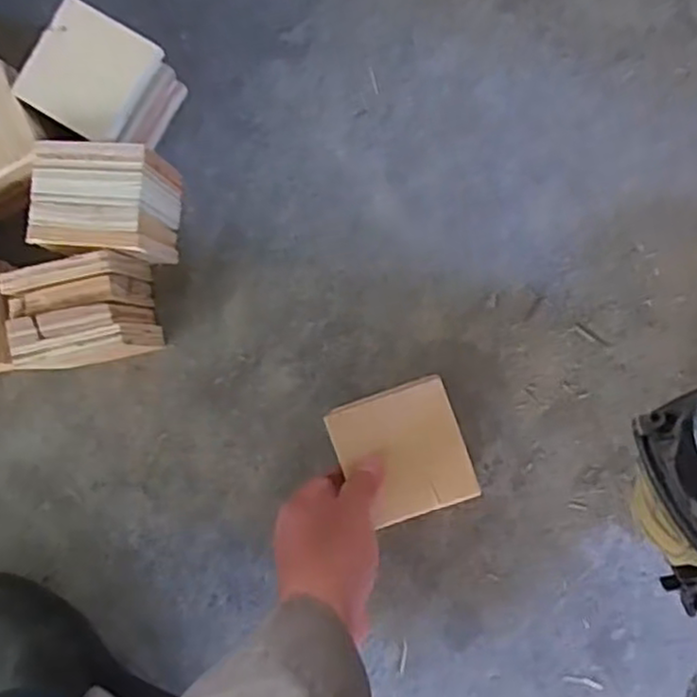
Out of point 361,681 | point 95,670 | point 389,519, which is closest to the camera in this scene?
point 361,681

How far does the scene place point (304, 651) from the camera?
400 mm

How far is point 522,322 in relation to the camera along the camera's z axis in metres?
0.60

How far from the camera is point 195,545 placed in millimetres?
630

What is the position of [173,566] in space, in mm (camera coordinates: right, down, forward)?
(-154, 192, 629)

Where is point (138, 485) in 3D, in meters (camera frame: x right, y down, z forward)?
(-0.187, 0.122, 0.636)

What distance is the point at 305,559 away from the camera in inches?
17.44

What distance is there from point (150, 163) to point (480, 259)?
284 mm

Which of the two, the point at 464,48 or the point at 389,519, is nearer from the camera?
the point at 389,519

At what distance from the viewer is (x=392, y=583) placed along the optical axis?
60.0cm

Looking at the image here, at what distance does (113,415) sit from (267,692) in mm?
343

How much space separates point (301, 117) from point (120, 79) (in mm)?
154

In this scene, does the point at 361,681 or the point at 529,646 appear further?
the point at 529,646

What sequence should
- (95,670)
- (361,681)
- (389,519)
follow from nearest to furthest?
(361,681), (389,519), (95,670)

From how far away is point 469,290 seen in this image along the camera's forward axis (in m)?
0.61

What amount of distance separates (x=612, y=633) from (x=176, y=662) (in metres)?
0.37

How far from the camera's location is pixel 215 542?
0.63m

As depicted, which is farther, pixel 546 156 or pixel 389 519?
pixel 546 156

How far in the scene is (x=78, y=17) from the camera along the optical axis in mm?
575

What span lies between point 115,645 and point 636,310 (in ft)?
1.76

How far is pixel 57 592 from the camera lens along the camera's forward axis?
64.3cm

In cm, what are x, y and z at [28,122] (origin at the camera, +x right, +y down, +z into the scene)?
(-26.8, -18.9, 59.2)

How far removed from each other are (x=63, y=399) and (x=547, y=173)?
1.552 ft
